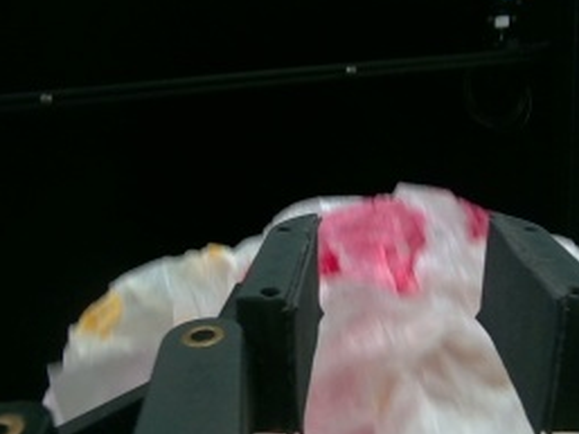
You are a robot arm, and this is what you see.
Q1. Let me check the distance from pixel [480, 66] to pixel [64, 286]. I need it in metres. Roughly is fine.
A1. The distance is about 1.2 meters.

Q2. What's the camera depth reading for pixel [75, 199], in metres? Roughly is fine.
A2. About 1.2 meters from the camera.

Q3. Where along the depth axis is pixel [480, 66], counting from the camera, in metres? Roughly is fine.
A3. It's about 1.3 meters away.

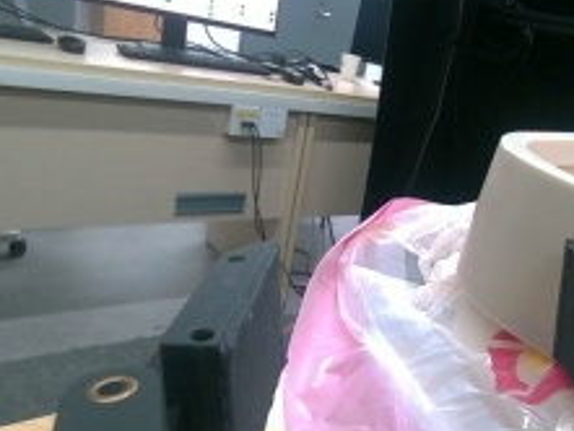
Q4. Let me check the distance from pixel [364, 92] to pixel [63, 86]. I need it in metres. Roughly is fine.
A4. The distance is about 0.9 meters.

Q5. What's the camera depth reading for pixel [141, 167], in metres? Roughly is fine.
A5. About 1.5 meters from the camera.

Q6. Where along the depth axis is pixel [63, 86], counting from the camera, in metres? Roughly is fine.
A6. It's about 1.3 meters away.

